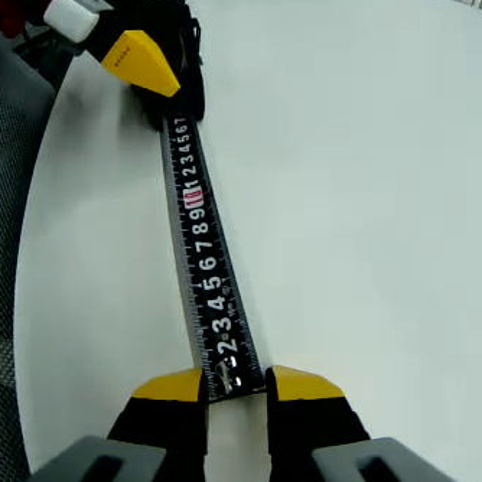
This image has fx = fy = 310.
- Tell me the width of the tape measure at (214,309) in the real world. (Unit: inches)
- That'd be about 1.0 inches.
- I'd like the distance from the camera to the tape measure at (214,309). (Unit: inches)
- Somewhere near 5.0 inches.
